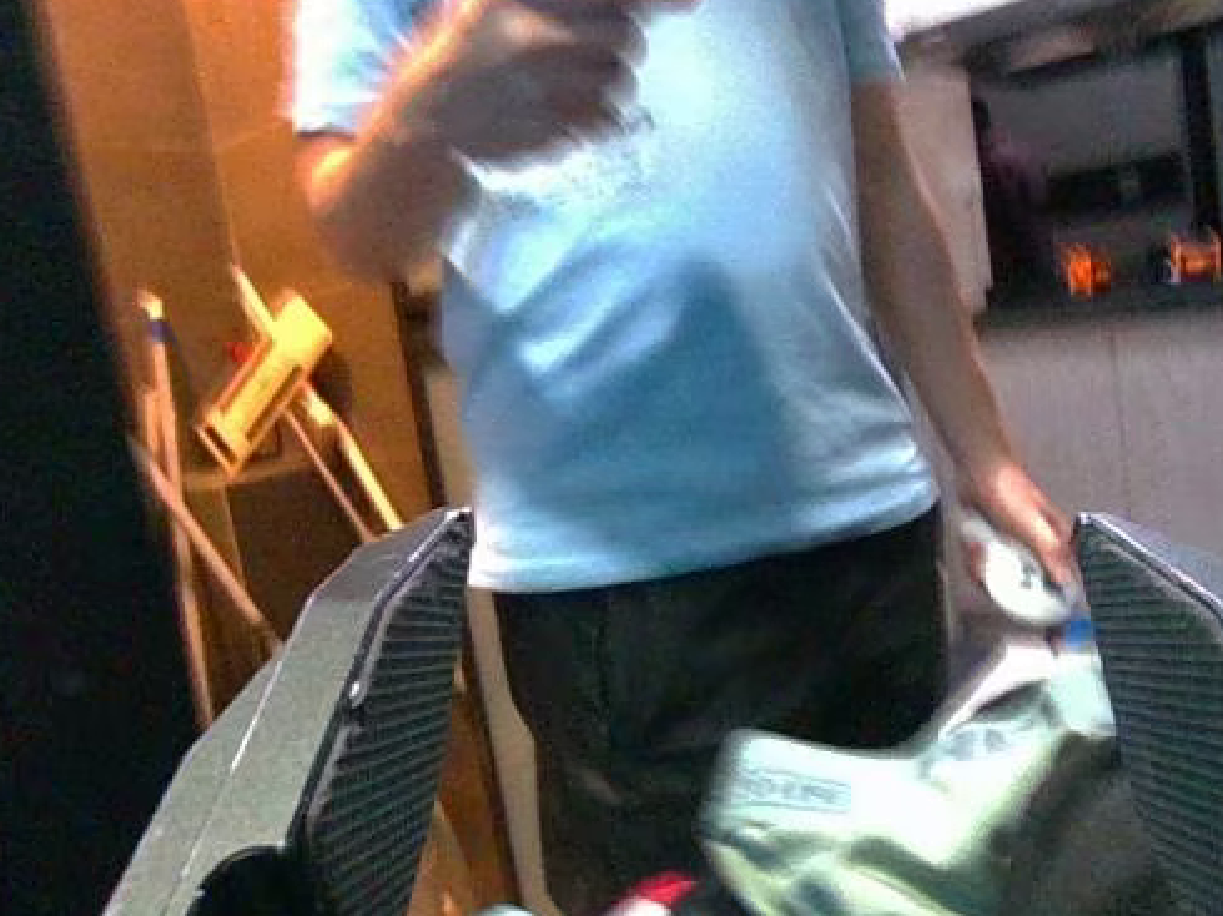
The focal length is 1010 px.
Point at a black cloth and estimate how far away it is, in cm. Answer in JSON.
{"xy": [750, 657], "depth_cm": 68.1}
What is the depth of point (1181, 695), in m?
0.091
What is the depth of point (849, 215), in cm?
75.8
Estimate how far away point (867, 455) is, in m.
0.734
